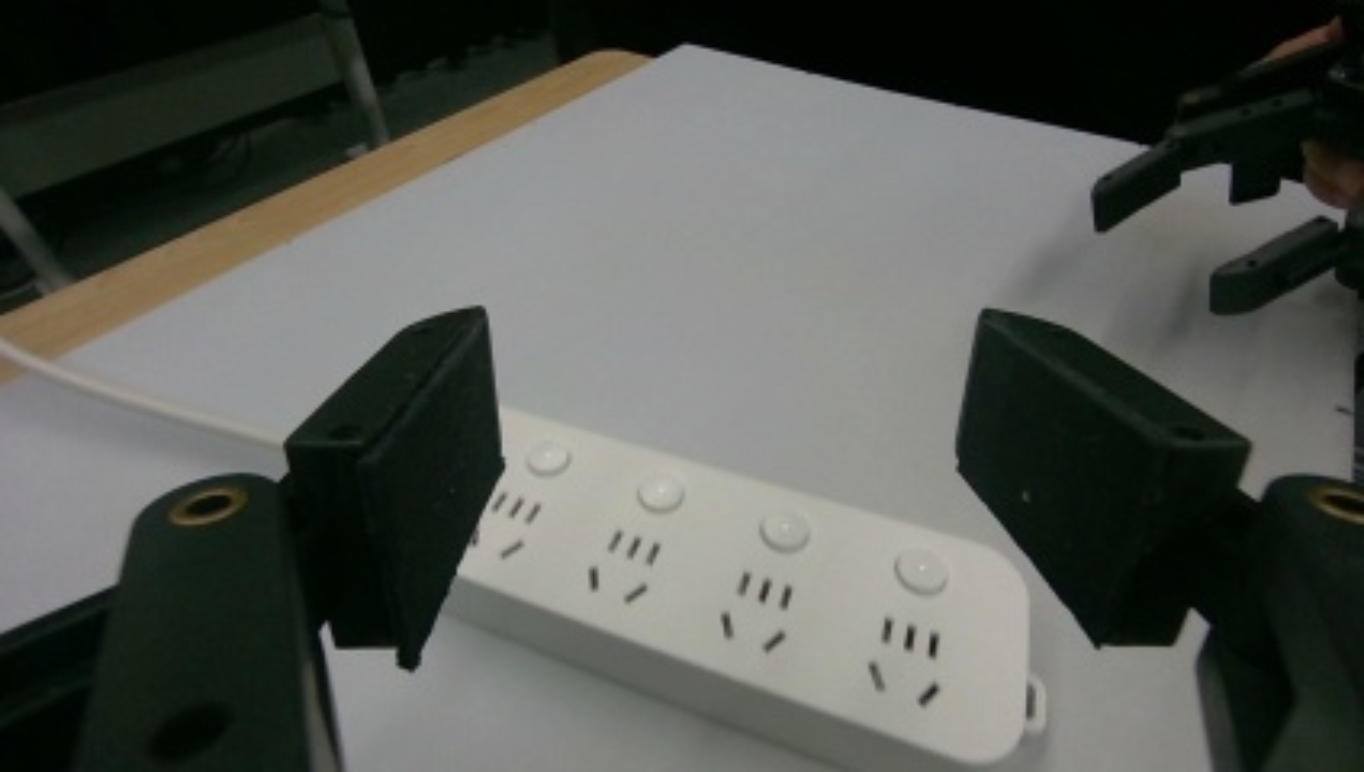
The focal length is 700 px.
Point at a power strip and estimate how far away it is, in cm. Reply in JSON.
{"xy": [821, 622], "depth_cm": 20.1}
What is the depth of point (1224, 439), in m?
0.074
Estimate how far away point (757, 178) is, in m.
0.458
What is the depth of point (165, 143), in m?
1.764
